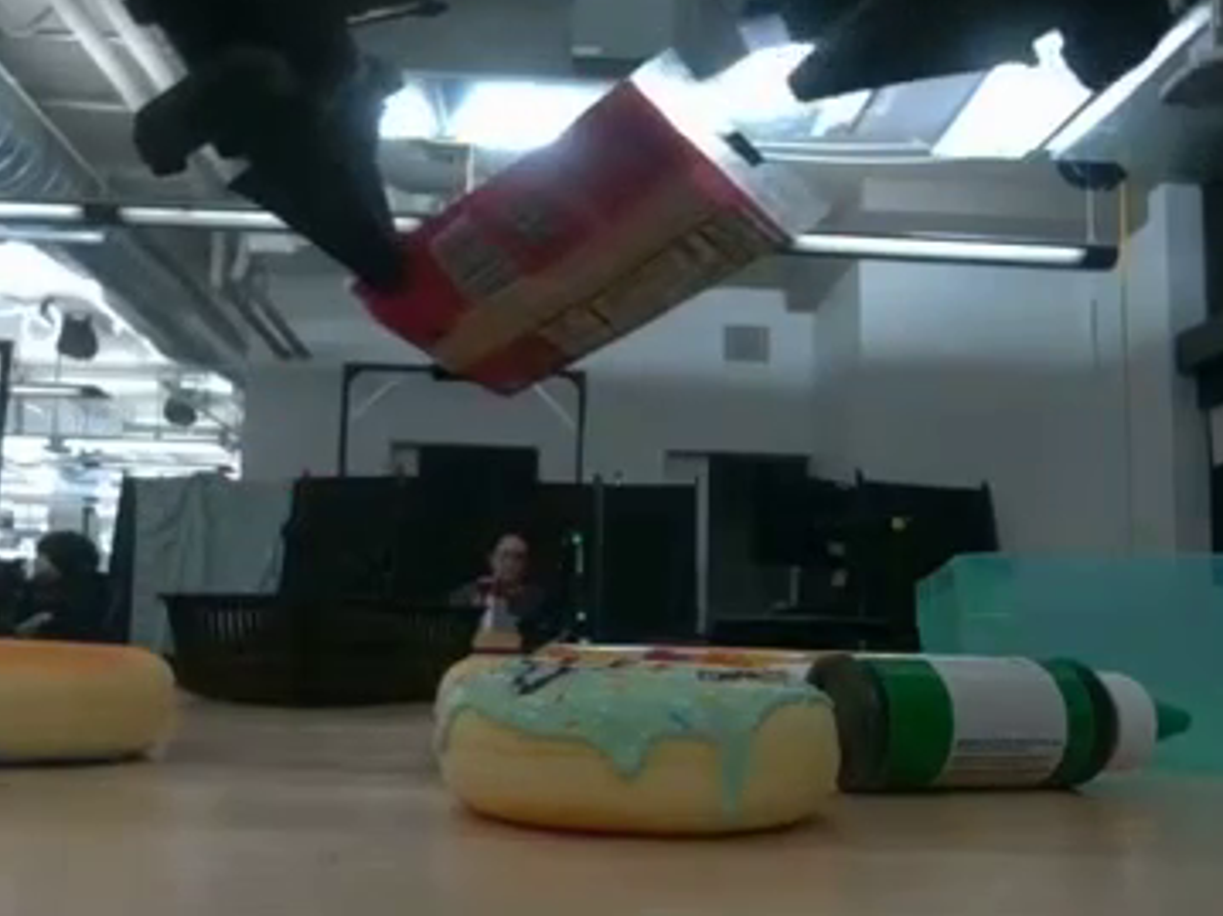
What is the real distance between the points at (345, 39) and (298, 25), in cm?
4.9
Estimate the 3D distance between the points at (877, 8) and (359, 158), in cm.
21.6
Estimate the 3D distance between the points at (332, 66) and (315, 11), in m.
0.082
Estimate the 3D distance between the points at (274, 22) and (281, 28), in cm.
0.3
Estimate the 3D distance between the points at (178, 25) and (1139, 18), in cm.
33.2
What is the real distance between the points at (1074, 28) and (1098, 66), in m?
0.014
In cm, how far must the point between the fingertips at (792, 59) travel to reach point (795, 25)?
2.5
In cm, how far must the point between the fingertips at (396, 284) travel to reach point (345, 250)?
2.6
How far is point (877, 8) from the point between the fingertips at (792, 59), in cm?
5.2
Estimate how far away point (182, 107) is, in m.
0.370
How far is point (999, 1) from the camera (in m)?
0.334
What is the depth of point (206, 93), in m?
0.368
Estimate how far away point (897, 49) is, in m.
0.366
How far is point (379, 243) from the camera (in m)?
0.464
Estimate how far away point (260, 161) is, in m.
0.431
